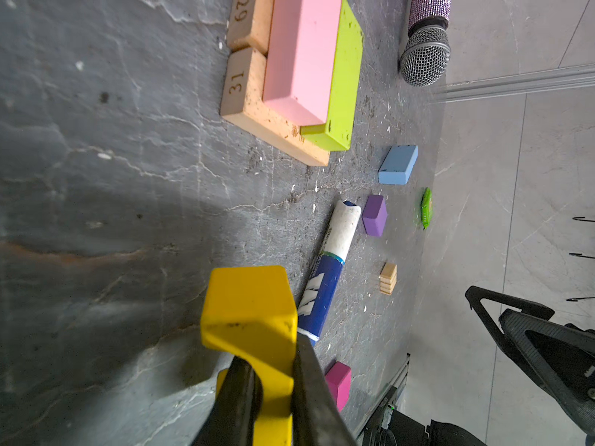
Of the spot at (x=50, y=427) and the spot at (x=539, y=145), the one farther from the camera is the spot at (x=539, y=145).
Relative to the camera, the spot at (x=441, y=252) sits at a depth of 29 inches.
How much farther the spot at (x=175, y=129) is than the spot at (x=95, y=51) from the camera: 1 inch.
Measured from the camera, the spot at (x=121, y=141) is 3 inches away.
